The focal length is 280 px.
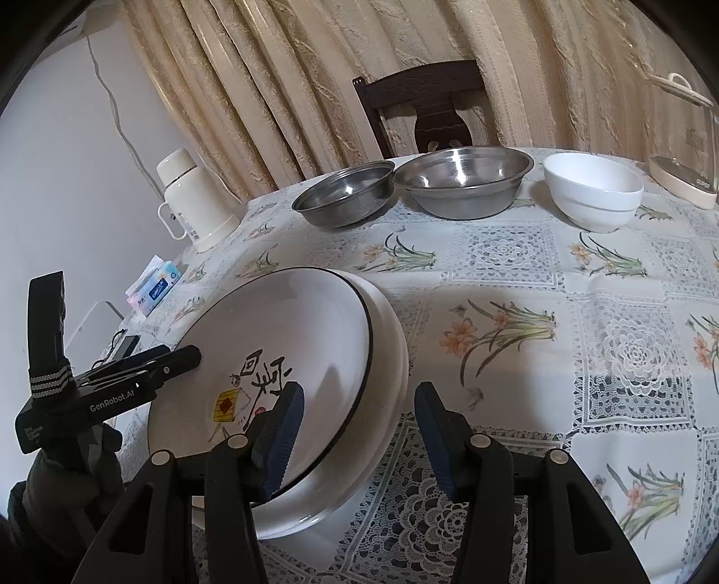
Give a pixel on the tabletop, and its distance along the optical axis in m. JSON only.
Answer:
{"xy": [516, 359], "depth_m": 0.147}

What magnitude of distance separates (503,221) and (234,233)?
1.706 ft

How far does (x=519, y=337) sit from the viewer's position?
0.156 meters

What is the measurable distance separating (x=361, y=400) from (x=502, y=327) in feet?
0.360

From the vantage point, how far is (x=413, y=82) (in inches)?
20.67

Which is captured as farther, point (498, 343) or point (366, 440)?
point (498, 343)

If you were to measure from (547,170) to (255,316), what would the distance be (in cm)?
29.5

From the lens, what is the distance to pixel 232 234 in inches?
21.29

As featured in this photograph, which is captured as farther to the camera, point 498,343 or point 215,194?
point 215,194

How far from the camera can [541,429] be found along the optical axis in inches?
4.47

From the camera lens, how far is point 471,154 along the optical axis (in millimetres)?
287

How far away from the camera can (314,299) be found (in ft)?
0.613

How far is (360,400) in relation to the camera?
0.380 ft

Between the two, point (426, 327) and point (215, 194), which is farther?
point (215, 194)

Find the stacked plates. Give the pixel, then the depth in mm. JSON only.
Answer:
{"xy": [287, 323], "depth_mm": 197}

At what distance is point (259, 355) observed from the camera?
19.6cm

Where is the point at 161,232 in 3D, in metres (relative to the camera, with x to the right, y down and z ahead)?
(-0.865, -0.363, 0.929)

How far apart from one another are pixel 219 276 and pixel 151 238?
34.18 inches

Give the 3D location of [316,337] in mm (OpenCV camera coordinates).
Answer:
(-29, 14, 178)
